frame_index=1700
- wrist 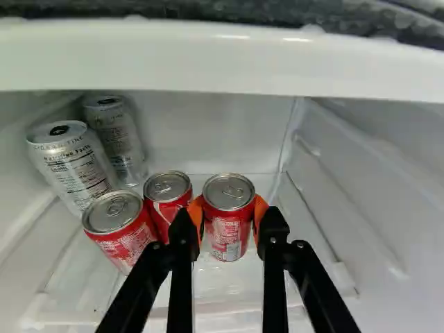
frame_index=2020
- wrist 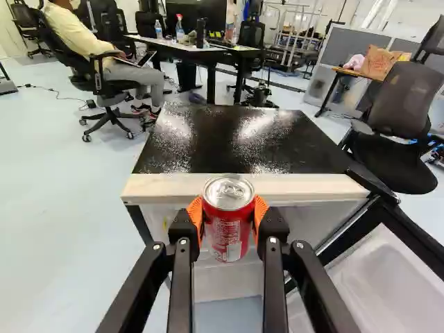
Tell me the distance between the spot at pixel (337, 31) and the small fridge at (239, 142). 317.9 centimeters
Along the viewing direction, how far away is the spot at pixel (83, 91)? 259.0 centimeters
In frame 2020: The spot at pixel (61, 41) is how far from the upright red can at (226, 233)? 183.6 centimeters
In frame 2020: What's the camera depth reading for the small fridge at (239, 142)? 38.4 centimeters
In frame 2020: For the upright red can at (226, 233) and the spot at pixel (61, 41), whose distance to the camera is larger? the spot at pixel (61, 41)
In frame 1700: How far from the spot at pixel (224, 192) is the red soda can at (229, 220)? 2.9 centimeters
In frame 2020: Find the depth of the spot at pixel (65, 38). 109.3 centimeters
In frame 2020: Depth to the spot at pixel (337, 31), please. 231.6 centimeters
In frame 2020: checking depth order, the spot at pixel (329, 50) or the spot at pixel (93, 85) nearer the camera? the spot at pixel (93, 85)
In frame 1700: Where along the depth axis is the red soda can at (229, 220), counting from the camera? 16.2 centimeters
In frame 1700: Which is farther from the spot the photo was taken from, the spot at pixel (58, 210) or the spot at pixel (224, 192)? the spot at pixel (58, 210)
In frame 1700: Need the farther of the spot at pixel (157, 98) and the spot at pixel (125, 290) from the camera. the spot at pixel (157, 98)
